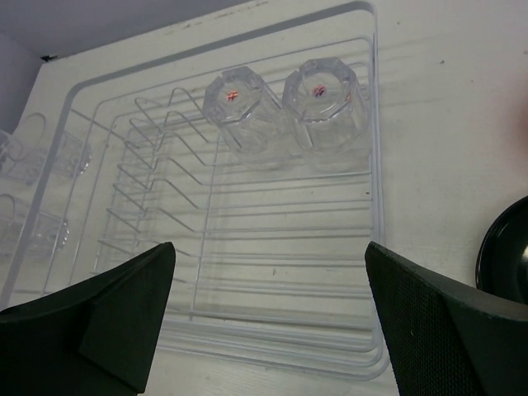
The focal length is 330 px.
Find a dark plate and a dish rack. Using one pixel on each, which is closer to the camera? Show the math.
Dark plate: at (501, 274), depth ≈ 25.6 cm
Dish rack: at (270, 292), depth ≈ 34.8 cm
Depths: 25.6 < 34.8
Closer: dark plate
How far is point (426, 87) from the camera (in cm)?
35.5
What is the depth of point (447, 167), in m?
0.319
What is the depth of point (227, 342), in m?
0.346
